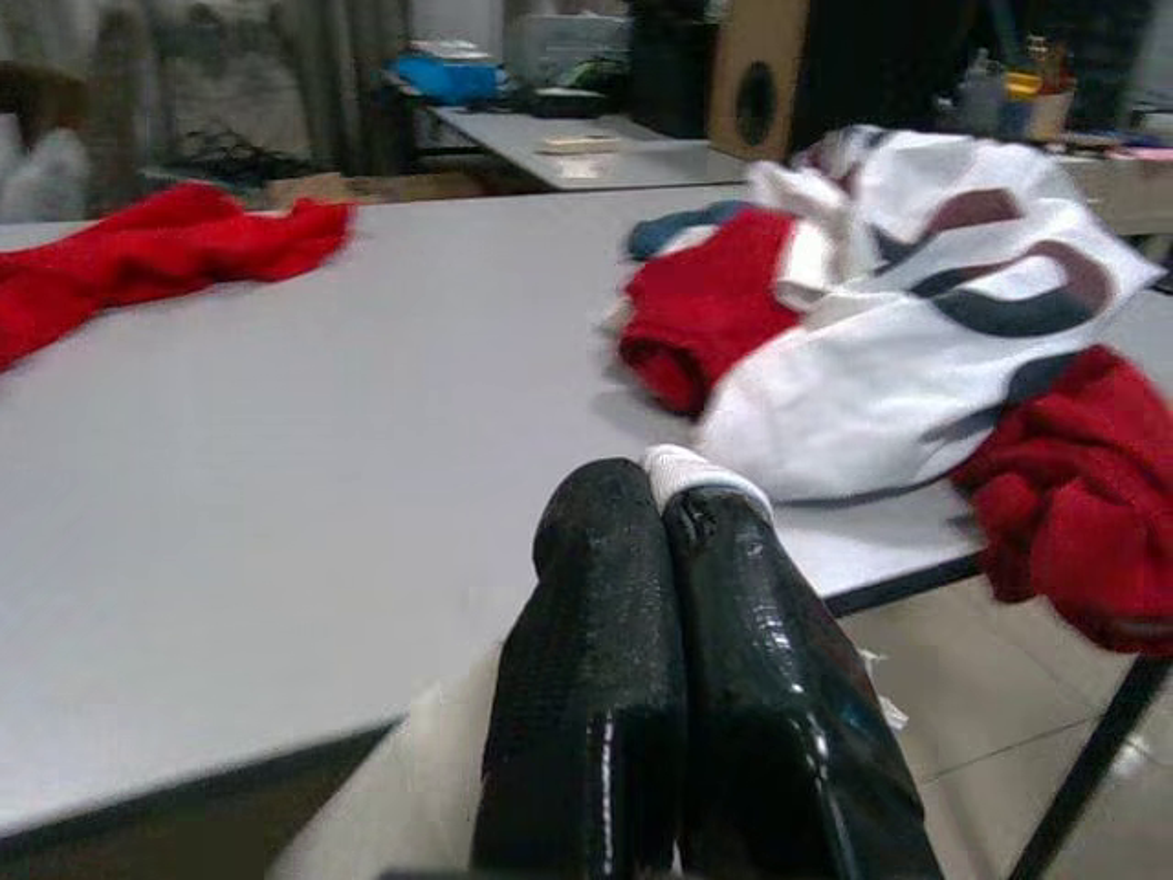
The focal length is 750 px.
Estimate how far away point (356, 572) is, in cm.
30.2
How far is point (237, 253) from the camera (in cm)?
56.7
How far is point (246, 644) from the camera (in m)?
0.269
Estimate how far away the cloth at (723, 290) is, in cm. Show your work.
Physical span: about 12.7 cm
Endpoints: (637, 371), (793, 227)
Span in the image = sqrt((793 - 637)^2 + (371 - 227)^2) = 212 px
Distance = focal length * physical span / span in the image = 750 * 12.7 / 212 = 44.9 cm
